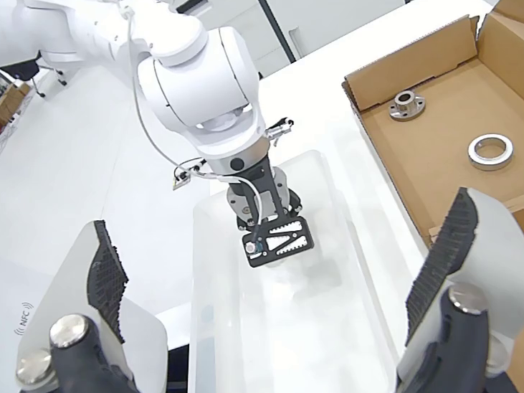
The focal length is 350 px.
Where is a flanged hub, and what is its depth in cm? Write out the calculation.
Pixel: (406, 106)
Opposite edges: (389, 106), (425, 106)
Span in pixels = 425 - 389 = 36 px
Real span ≈ 5.5 cm
Distance = focal length · real span / span in pixels = 350 · 5.5 / 36 = 53.5 cm
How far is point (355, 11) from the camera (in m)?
0.989
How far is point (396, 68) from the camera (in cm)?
53.7
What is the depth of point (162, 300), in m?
1.522
